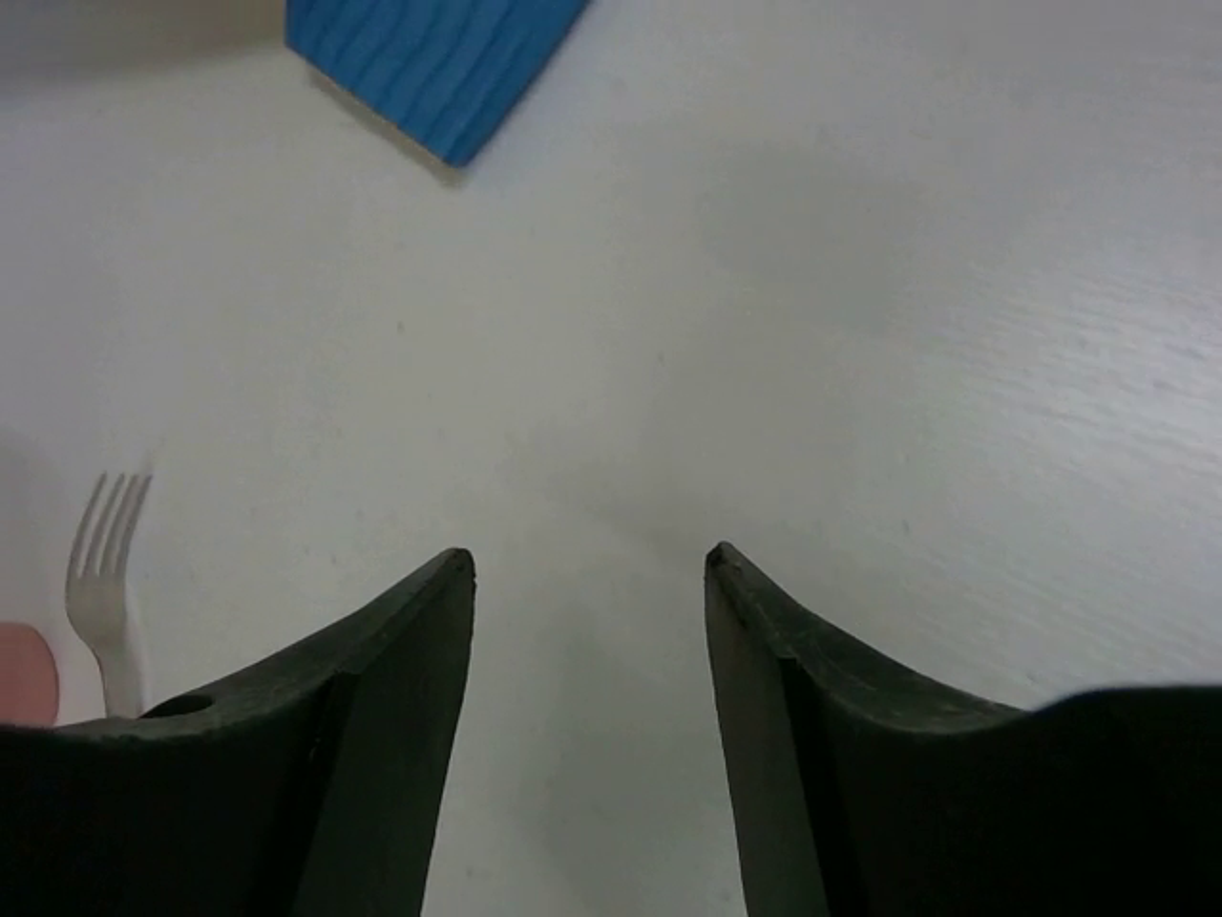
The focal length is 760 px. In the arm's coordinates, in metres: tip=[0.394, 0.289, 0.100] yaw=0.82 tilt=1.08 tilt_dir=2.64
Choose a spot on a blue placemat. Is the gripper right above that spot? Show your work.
Blue placemat: at (443, 67)
Where the gripper would land: (694, 566)
Offset right in the image ≈ -0.069 m
Offset up in the image ≈ 0.156 m
Image right, in the arm's axes = (cos(yaw), sin(yaw)) = (cos(0.82), sin(0.82)) = (0.682, 0.731)
Image up, in the arm's axes = (-sin(yaw), cos(yaw)) = (-0.731, 0.682)
Move = offset right * image right + offset up * image up = -0.069 * (0.682, 0.731) + 0.156 * (-0.731, 0.682) = (-0.161, 0.056) m
Goal = tip + move = (0.394, 0.289) + (-0.161, 0.056) = (0.233, 0.345) m
Length of the move = sqrt((-0.161)^2 + 0.056^2) = 0.170 m
Lined up (within 0.02 m)? 0.170 >= 0.02, so no
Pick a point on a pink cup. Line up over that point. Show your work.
Pink cup: at (27, 663)
Where the gripper would land: (694, 566)
Offset right in the image ≈ -0.290 m
Offset up in the image ≈ -0.035 m
Image right, in the arm's axes = (cos(yaw), sin(yaw)) = (cos(0.82), sin(0.82)) = (0.682, 0.731)
Image up, in the arm's axes = (-sin(yaw), cos(yaw)) = (-0.731, 0.682)
Move = offset right * image right + offset up * image up = -0.290 * (0.682, 0.731) + (-0.035) * (-0.731, 0.682) = (-0.172, -0.236) m
Goal = tip + move = (0.394, 0.289) + (-0.172, -0.236) = (0.222, 0.053) m
Length of the move = sqrt((-0.172)^2 + (-0.236)^2) = 0.292 m
Already lined up (within 0.02 m)? 0.292 >= 0.02, so no
